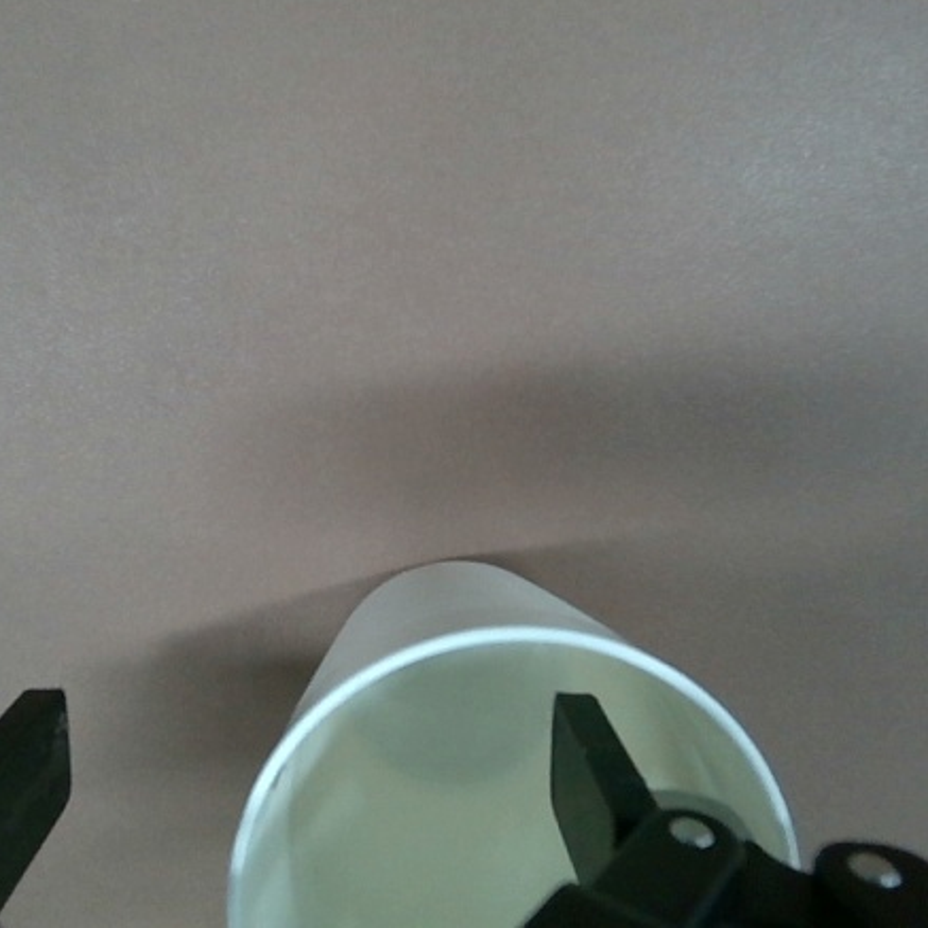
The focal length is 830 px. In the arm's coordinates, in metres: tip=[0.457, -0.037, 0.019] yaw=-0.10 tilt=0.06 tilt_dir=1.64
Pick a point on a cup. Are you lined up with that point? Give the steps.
Cup: pixel (400, 810)
Where the gripper would land: (309, 738)
Error right in the image: about 0.017 m
Error up in the image: about -0.022 m
Image right, in the arm's axes = (cos(yaw), sin(yaw)) = (cos(-0.10), sin(-0.10)) = (0.995, -0.100)
Image up, in the arm's axes = (-sin(yaw), cos(yaw)) = (0.100, 0.995)
Move = error right * image right + error up * image up = 0.017 * (0.995, -0.100) + (-0.022) * (0.100, 0.995) = (0.015, -0.024) m
Target = tip + move = (0.457, -0.037) + (0.015, -0.024) = (0.472, -0.061) m
Length of the move = sqrt(0.015^2 + (-0.024)^2) = 0.028 m
Lined up (within 0.02 m)? 0.028 >= 0.02, so no
